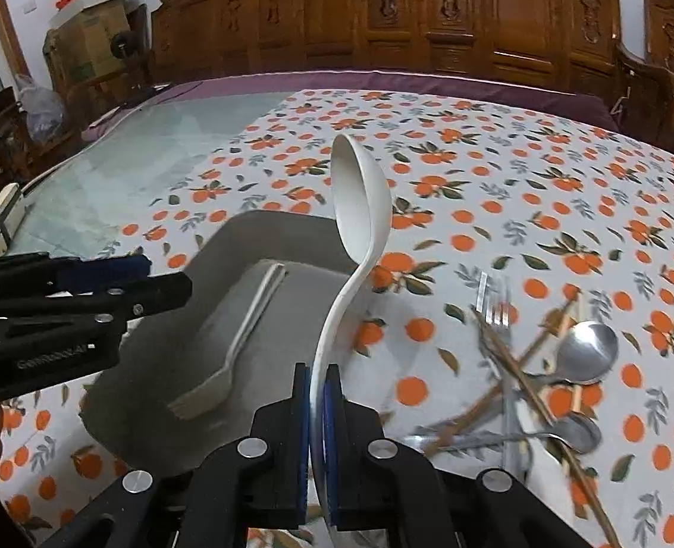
Depth estimate for pixel (442, 290), please. Answer in inches.
=> 10.9 in
Next: depth of pixel (270, 234) minus depth of pixel (605, 452). Answer in inches.
=> 5.0 in
What depth would a depth sensor at the camera report for pixel (481, 253)? Answer in inches.
=> 11.8 in
